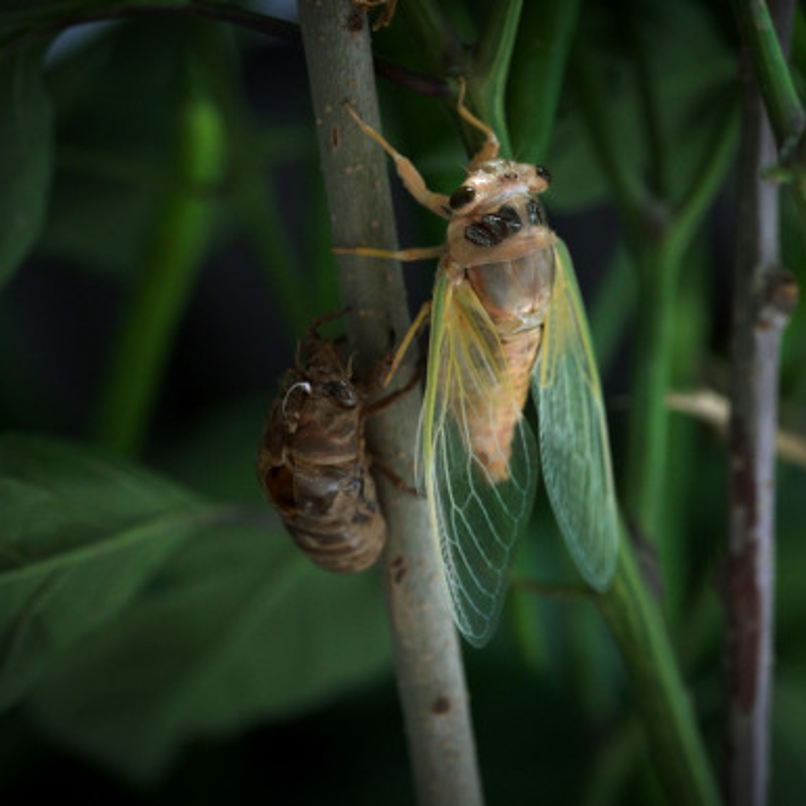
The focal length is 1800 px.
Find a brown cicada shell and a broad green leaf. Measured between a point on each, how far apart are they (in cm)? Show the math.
Brown cicada shell: at (323, 459), depth ~ 18.6 cm
Broad green leaf: at (5, 583), depth ~ 18.8 cm
Gap across the image ~ 3.6 cm
Depth gap = 18.8 - 18.6 = 0.2 cm
Distance = sqrt(gap across the image**2 + depth gap**2) = sqrt(3.6**2 + 0.2**2) = 3.6 cm
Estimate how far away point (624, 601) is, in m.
0.18
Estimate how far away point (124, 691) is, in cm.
25.0
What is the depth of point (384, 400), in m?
0.17
